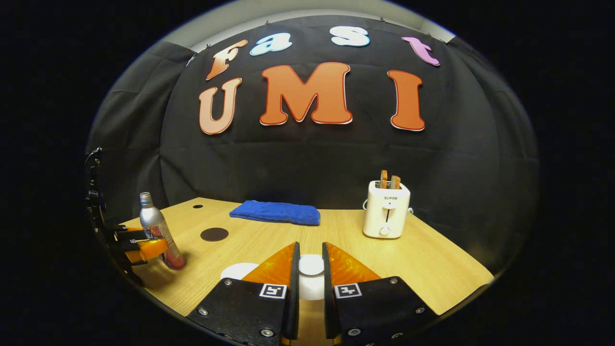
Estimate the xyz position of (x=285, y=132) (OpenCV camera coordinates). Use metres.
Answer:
(-0.093, -0.199, 0.578)

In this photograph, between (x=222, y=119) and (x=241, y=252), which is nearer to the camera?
(x=241, y=252)

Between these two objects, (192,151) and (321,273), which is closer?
(321,273)

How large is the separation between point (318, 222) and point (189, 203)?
70.5 cm

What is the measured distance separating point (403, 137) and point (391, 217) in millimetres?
342

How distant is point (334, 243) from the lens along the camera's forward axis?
38.4 cm

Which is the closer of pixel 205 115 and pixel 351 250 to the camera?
pixel 351 250

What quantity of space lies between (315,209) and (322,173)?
0.169m

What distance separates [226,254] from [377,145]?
24.40 inches

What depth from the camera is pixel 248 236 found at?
41.4 cm

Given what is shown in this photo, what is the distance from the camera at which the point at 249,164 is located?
2.108 feet

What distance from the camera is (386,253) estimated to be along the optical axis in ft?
0.989

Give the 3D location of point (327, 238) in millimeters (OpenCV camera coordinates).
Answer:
(56, 205, 417)

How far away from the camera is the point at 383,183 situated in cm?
42.9

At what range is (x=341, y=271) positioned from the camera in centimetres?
9.2

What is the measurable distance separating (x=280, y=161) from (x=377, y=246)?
1.612 feet

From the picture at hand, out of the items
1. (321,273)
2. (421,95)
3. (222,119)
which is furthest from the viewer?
(222,119)

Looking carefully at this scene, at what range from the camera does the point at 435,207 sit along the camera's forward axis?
484 millimetres

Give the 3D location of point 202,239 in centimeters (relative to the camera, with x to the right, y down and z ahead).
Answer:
(-32.3, 21.7, 35.0)

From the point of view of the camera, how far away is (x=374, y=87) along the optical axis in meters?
0.445

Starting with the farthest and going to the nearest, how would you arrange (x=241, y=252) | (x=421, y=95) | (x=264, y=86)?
(x=264, y=86) → (x=421, y=95) → (x=241, y=252)

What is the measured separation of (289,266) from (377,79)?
0.663 meters

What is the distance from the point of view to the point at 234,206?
2.161 ft
